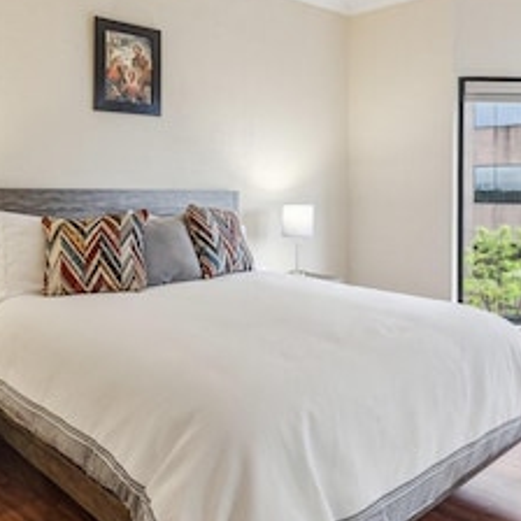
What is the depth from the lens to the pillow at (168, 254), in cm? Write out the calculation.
Opposite edges: (171, 215), (171, 283)
Real size across the view ≈ 34.7 cm
Size in pixels = 283 - 215 = 68 px
Focal length ≈ 620 px
Distance = focal length × real size / size in pixels = 620 × 34.7 / 68 = 316.4 cm
